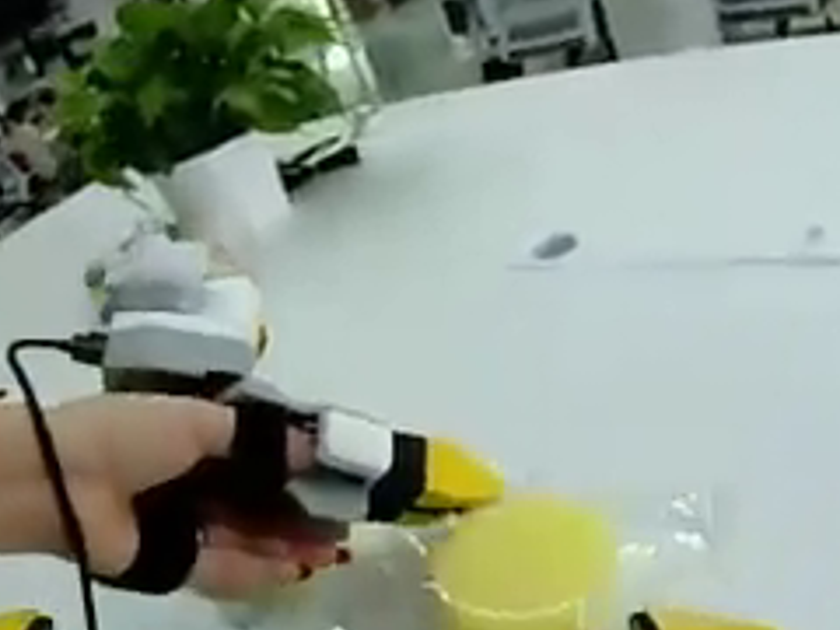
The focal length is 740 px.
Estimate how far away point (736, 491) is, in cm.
29.3
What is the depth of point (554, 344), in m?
0.46
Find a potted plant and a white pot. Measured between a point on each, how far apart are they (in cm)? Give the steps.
Potted plant: at (176, 99), depth ~ 76.4 cm
White pot: at (222, 197), depth ~ 85.9 cm
Difference across the image ~ 10.2 cm
Depth difference = 85.9 - 76.4 = 9.5 cm
Total distance = sqrt(difference across the image**2 + depth difference**2) = sqrt(10.2**2 + 9.5**2) = 13.9 cm
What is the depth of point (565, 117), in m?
0.89
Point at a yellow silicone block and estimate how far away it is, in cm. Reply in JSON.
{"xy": [526, 565], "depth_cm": 26.7}
